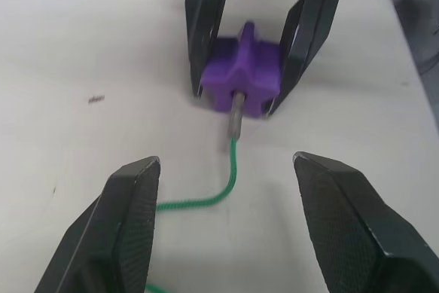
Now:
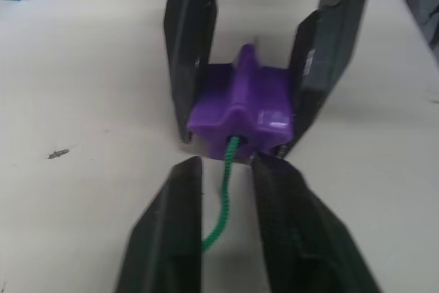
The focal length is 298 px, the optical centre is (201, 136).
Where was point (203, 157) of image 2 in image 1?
[210, 110]
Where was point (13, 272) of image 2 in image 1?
[62, 179]
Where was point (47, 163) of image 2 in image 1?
[88, 105]
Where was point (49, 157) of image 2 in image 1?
[89, 101]
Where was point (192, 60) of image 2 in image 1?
[207, 29]
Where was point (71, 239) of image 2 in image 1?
[105, 159]
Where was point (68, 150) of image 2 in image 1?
[103, 96]
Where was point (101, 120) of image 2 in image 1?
[130, 77]
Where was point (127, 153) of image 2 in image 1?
[150, 102]
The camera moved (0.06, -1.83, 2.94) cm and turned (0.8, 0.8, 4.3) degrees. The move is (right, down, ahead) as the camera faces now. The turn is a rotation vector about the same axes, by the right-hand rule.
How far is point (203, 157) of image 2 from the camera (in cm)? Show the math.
Same point in image 1: (210, 110)
Lens distortion: small
With the camera's turn undone = (210, 110) rotated by (-0.8, -0.8, -4.3) degrees = (204, 114)
Parallax in y = 114 - 157 = -43 px
Pixels from centre = 114 - 136 = -22 px
Depth = (focal length * move down - pixels from centre * move ahead) / parallax = (298 * (-1.83) - (-22) * 2.94) / (-43) = (-545.34 - (-64.68)) / (-43) = -480.66 / (-43) = 11.2 cm
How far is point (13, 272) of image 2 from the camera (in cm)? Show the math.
Same point in image 1: (62, 179)
Lens distortion: small
With the camera's turn undone = (62, 179) rotated by (-0.8, -0.8, -4.3) degrees = (60, 194)
Parallax in y = 194 - 272 = -78 px
Pixels from centre = 194 - 136 = 58 px
Depth = (focal length * move down - pixels from centre * move ahead) / parallax = (298 * (-1.83) - 58 * 2.94) / (-78) = (-545.34 - 170.52) / (-78) = -715.86 / (-78) = 9.2 cm
